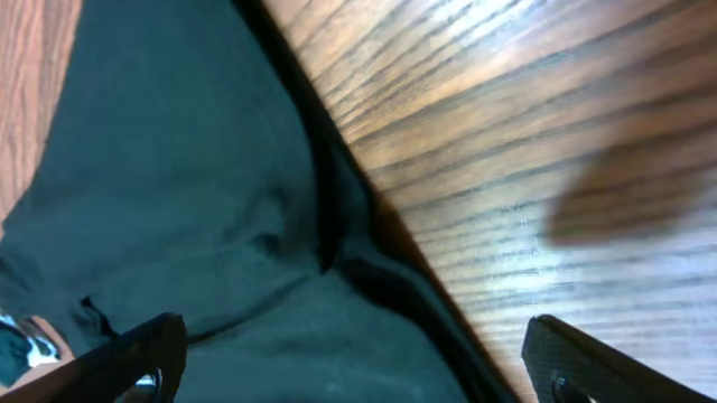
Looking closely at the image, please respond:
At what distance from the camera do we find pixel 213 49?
0.127 meters

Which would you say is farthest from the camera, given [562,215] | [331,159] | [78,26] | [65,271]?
[65,271]

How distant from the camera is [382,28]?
97 millimetres

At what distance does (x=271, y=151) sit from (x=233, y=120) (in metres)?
0.020

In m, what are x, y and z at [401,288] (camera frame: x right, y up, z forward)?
(0.018, -0.035, 0.143)

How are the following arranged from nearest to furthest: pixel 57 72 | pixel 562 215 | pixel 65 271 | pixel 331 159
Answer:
pixel 562 215, pixel 331 159, pixel 57 72, pixel 65 271

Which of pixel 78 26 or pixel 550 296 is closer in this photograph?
pixel 550 296

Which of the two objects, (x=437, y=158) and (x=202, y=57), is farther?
(x=202, y=57)

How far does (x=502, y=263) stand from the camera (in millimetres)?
117

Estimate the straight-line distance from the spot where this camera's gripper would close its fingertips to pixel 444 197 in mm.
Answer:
50

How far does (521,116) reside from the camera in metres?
0.092

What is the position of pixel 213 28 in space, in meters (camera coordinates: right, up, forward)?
(-0.048, 0.058, 0.122)

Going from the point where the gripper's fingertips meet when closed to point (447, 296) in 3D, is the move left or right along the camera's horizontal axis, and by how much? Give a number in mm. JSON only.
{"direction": "right", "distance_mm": 35}

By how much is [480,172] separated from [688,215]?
0.160 feet

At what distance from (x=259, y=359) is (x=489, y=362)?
0.154 meters

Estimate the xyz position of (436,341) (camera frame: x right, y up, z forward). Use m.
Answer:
(0.033, -0.058, 0.149)

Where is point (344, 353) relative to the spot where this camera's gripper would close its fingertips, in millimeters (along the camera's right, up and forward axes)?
(-5, -44, 92)

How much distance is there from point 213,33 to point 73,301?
39.7cm

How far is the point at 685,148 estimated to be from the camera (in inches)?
3.13

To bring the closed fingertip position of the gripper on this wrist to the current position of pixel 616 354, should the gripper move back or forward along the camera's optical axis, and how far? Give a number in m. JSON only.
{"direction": "back", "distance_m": 0.026}

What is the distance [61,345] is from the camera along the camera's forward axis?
0.641 metres

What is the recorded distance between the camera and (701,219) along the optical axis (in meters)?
0.085

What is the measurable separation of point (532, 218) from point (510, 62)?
0.045 metres

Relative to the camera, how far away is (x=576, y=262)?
0.344 ft

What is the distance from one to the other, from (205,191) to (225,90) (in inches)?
2.30

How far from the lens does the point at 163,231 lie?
0.700 ft

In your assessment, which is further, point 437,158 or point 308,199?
point 308,199
